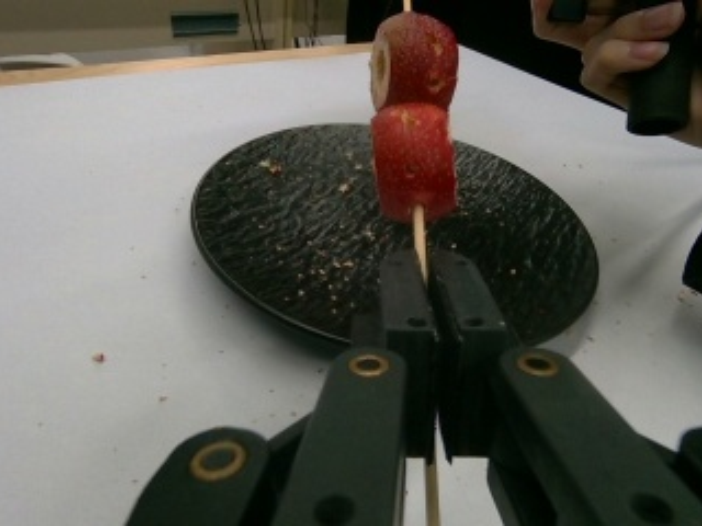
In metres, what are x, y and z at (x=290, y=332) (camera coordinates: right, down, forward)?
(-0.025, 0.030, 0.204)

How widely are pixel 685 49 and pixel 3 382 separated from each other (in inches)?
11.60

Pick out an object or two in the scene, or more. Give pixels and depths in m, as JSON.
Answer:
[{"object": "plate", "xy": [281, 239], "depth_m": 0.234}]

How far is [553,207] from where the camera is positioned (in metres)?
0.275

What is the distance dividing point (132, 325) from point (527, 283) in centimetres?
17.8

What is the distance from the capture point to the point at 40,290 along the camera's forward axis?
0.207 m

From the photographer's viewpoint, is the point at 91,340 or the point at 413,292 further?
the point at 91,340

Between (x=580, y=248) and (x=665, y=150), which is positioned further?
(x=665, y=150)

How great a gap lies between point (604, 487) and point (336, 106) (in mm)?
404

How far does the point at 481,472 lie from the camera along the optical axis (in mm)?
162

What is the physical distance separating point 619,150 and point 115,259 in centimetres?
41.6

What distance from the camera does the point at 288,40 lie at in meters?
1.611

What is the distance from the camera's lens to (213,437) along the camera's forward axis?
6.1 cm

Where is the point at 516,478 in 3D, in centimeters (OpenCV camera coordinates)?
(2.5, 3.3, 7.0)

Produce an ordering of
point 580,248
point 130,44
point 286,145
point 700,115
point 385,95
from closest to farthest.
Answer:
point 385,95 → point 700,115 → point 580,248 → point 286,145 → point 130,44

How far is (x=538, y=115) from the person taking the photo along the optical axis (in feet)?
1.534

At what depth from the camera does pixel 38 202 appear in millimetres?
255

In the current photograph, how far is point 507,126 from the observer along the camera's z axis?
431 mm
